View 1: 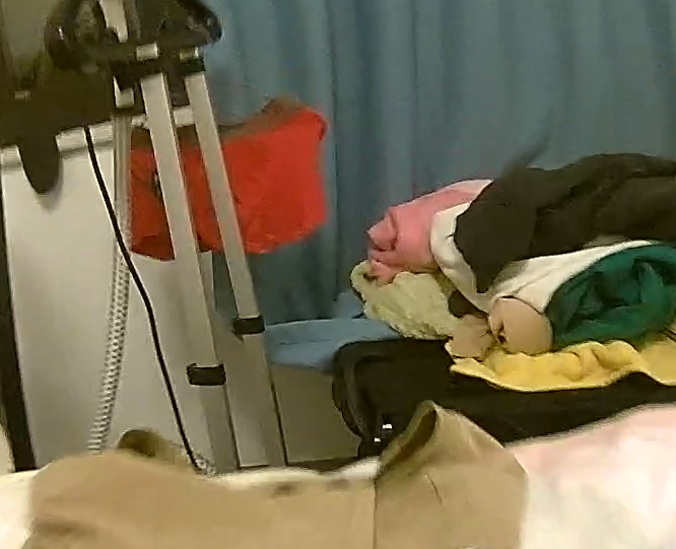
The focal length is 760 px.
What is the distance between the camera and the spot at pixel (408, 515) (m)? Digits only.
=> 0.34
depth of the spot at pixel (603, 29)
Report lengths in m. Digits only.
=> 1.32
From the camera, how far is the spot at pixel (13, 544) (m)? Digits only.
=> 0.39
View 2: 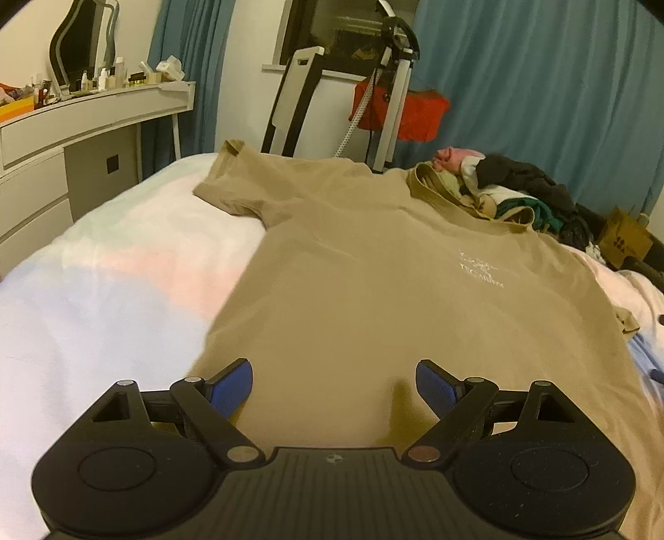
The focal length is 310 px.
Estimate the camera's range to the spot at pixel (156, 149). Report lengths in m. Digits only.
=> 1.39
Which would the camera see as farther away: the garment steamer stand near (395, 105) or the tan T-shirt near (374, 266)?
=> garment steamer stand
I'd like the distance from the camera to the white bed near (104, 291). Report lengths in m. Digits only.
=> 0.18
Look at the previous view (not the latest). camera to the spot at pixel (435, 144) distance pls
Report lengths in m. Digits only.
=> 1.37
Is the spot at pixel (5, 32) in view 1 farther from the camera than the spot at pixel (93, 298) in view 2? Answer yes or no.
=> Yes
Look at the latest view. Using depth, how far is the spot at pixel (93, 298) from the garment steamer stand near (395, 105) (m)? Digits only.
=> 0.90
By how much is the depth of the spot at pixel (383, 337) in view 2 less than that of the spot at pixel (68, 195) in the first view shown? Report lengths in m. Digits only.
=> 1.27
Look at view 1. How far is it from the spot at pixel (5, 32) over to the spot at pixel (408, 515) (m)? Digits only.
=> 1.53
